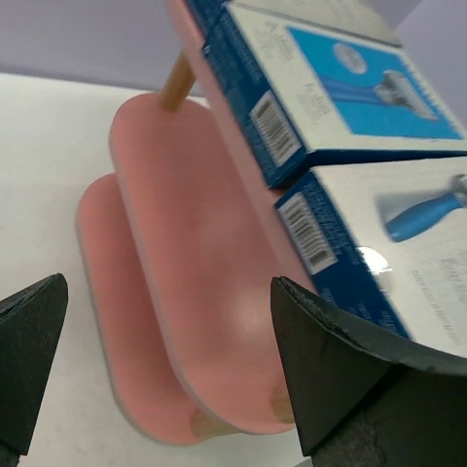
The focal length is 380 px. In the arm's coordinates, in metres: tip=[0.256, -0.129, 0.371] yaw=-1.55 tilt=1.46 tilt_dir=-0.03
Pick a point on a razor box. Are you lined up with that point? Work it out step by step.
Razor box: at (317, 96)
Spot straight below the gripper: (45, 405)
Offset right in the picture ≈ 0.072 m
Offset up in the picture ≈ 0.115 m
Picture right, in the arm's axes = (cos(yaw), sin(yaw)) = (cos(-1.55), sin(-1.55)) = (0.021, -1.000)
Picture up, in the arm's axes = (-sin(yaw), cos(yaw)) = (1.000, 0.021)
Move = offset right × picture right + offset up × picture up = 0.072 × (0.021, -1.000) + 0.115 × (1.000, 0.021) = (0.117, -0.070) m
New position = tip + move = (0.256, -0.129) + (0.117, -0.070) = (0.373, -0.199) m
Distance to move = √(0.117² + (-0.070)²) = 0.136 m
Lined up (within 0.02 m)? 0.136 ≥ 0.02, so no
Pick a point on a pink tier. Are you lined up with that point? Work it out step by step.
Pink tier: at (156, 404)
Spot straight below the gripper: (45, 405)
Offset right in the picture ≈ 0.124 m
Offset up in the picture ≈ 0.007 m
Picture right, in the arm's axes = (cos(yaw), sin(yaw)) = (cos(-1.55), sin(-1.55)) = (0.021, -1.000)
Picture up, in the arm's axes = (-sin(yaw), cos(yaw)) = (1.000, 0.021)
Move = offset right × picture right + offset up × picture up = 0.124 × (0.021, -1.000) + 0.007 × (1.000, 0.021) = (0.010, -0.124) m
New position = tip + move = (0.256, -0.129) + (0.010, -0.124) = (0.266, -0.253) m
Distance to move = √(0.010² + (-0.124)²) = 0.124 m
Lined up (within 0.02 m)? 0.124 ≥ 0.02, so no
